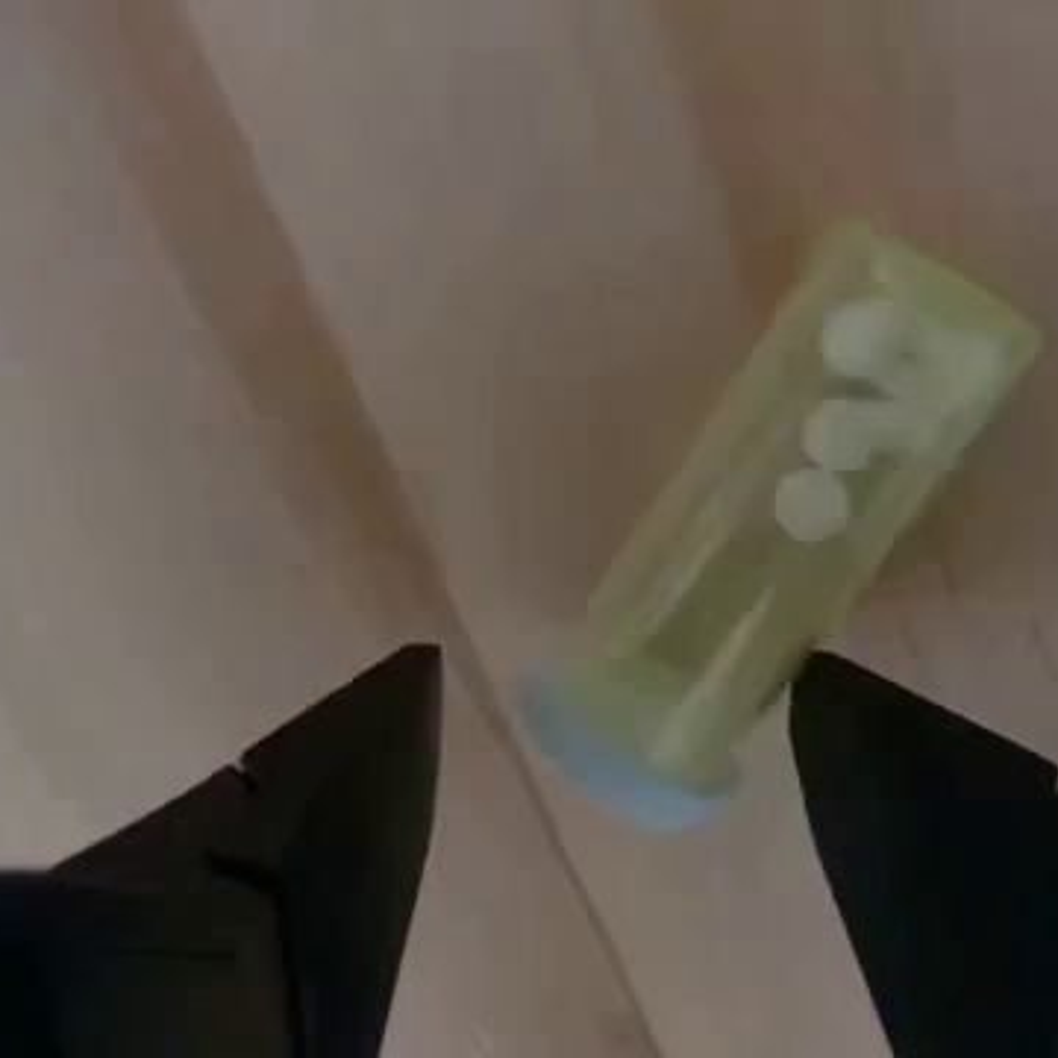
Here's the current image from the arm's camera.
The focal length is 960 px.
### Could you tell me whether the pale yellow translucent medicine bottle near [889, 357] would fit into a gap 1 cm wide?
no

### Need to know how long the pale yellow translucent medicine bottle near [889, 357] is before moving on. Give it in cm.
Roughly 7.3 cm.

